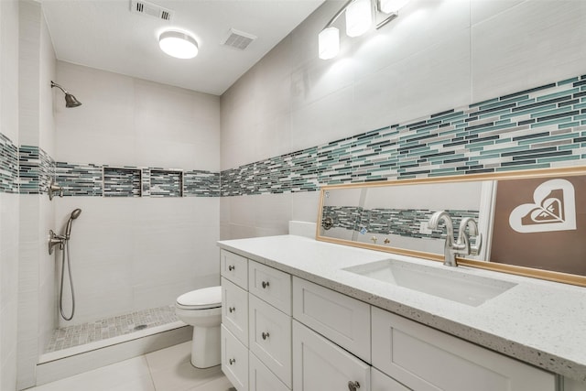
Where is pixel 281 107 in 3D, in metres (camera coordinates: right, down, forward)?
(-0.09, -0.71, 2.20)

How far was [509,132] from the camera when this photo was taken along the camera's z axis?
979 mm

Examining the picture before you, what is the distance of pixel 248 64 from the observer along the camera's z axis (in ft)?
8.46

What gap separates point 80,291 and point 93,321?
1.01ft

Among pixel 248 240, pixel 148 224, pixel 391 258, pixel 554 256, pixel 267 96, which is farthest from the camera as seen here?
pixel 148 224

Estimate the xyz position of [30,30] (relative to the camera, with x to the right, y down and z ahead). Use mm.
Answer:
(-1663, -1045, 1731)

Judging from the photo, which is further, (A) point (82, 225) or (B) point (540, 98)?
(A) point (82, 225)

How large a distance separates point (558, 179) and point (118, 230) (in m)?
3.13

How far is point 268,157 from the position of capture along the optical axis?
2.35 metres

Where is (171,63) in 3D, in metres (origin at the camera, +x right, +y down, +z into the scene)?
(-1.12, -1.21, 2.52)

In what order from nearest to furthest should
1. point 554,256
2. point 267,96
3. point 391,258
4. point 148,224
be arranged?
1. point 554,256
2. point 391,258
3. point 267,96
4. point 148,224

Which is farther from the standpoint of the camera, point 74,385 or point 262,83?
point 262,83

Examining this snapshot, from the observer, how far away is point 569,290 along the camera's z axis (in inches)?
29.9

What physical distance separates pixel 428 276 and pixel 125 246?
107 inches

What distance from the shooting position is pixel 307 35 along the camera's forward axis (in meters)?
1.95

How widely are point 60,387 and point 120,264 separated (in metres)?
1.07

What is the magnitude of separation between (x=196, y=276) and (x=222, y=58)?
7.46 feet

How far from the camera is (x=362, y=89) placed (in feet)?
5.05

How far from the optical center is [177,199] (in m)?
3.00

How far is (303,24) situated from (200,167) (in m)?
1.87

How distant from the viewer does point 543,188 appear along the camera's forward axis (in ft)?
2.94

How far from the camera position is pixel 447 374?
593 millimetres

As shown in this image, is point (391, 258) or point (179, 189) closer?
point (391, 258)
